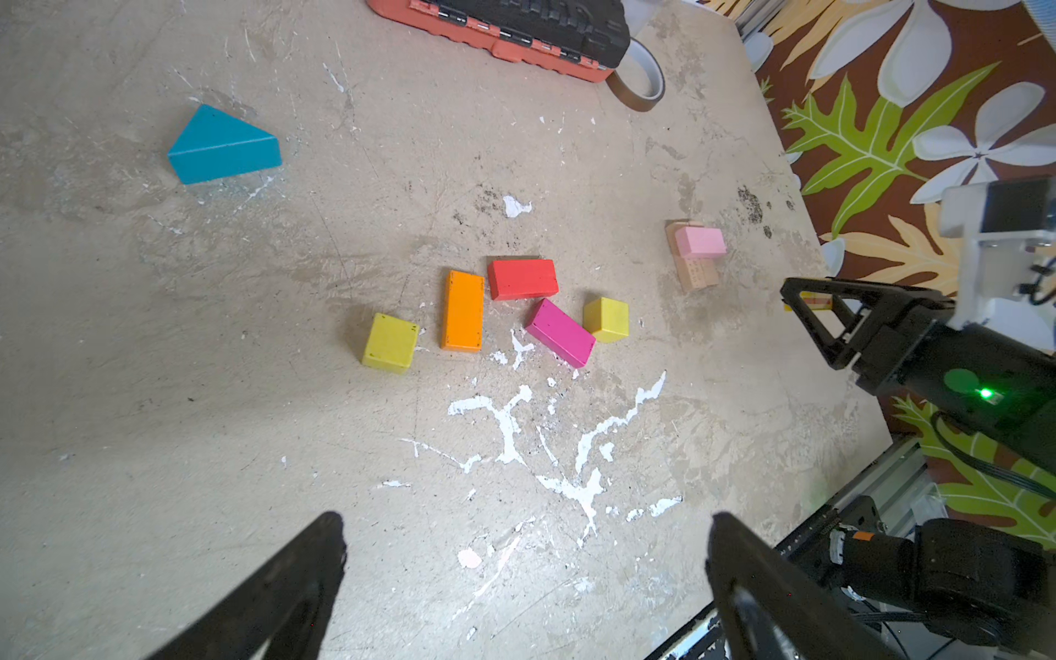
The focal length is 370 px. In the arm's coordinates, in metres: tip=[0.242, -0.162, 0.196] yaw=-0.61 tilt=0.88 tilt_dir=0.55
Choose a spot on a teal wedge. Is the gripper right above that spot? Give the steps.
Teal wedge: pixel (221, 146)
Spot straight below the gripper: (403, 490)
Offset right in the picture ≈ -0.131 m
Offset up in the picture ≈ 0.190 m
Picture right, in the arm's axes = (cos(yaw), sin(yaw)) = (cos(-0.61), sin(-0.61)) = (0.820, -0.573)
Picture up, in the arm's axes = (-sin(yaw), cos(yaw)) = (0.573, 0.820)
Move = offset right × picture right + offset up × picture up = -0.131 × (0.820, -0.573) + 0.190 × (0.573, 0.820) = (0.001, 0.231) m
Goal = tip + move = (0.242, -0.162) + (0.001, 0.231) = (0.243, 0.069) m
Length of the move = √(0.001² + 0.231²) = 0.231 m
Lined up (within 0.02 m)? 0.231 ≥ 0.02, so no
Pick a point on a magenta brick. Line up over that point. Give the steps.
Magenta brick: pixel (559, 333)
Spot straight below the gripper: (403, 490)
Offset right in the picture ≈ 0.116 m
Offset up in the picture ≈ 0.114 m
Picture right, in the arm's axes = (cos(yaw), sin(yaw)) = (cos(-0.61), sin(-0.61)) = (0.820, -0.573)
Picture up, in the arm's axes = (-sin(yaw), cos(yaw)) = (0.573, 0.820)
Move = offset right × picture right + offset up × picture up = 0.116 × (0.820, -0.573) + 0.114 × (0.573, 0.820) = (0.160, 0.027) m
Goal = tip + move = (0.242, -0.162) + (0.160, 0.027) = (0.402, -0.135) m
Length of the move = √(0.160² + 0.027²) = 0.162 m
Lined up before moving (within 0.02 m)? 0.162 ≥ 0.02, so no
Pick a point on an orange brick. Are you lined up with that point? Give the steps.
Orange brick: pixel (463, 311)
Spot straight below the gripper: (403, 490)
Offset right in the picture ≈ 0.031 m
Offset up in the picture ≈ 0.120 m
Picture right, in the arm's axes = (cos(yaw), sin(yaw)) = (cos(-0.61), sin(-0.61)) = (0.820, -0.573)
Picture up, in the arm's axes = (-sin(yaw), cos(yaw)) = (0.573, 0.820)
Move = offset right × picture right + offset up × picture up = 0.031 × (0.820, -0.573) + 0.120 × (0.573, 0.820) = (0.094, 0.081) m
Goal = tip + move = (0.242, -0.162) + (0.094, 0.081) = (0.336, -0.081) m
Length of the move = √(0.094² + 0.081²) = 0.124 m
Lined up (within 0.02 m)? 0.124 ≥ 0.02, so no
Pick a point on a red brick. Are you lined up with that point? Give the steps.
Red brick: pixel (524, 278)
Spot straight below the gripper: (403, 490)
Offset right in the picture ≈ 0.081 m
Offset up in the picture ≈ 0.156 m
Picture right, in the arm's axes = (cos(yaw), sin(yaw)) = (cos(-0.61), sin(-0.61)) = (0.820, -0.573)
Picture up, in the arm's axes = (-sin(yaw), cos(yaw)) = (0.573, 0.820)
Move = offset right × picture right + offset up × picture up = 0.081 × (0.820, -0.573) + 0.156 × (0.573, 0.820) = (0.156, 0.082) m
Goal = tip + move = (0.242, -0.162) + (0.156, 0.082) = (0.398, -0.080) m
Length of the move = √(0.156² + 0.082²) = 0.176 m
Lined up (within 0.02 m)? 0.176 ≥ 0.02, so no
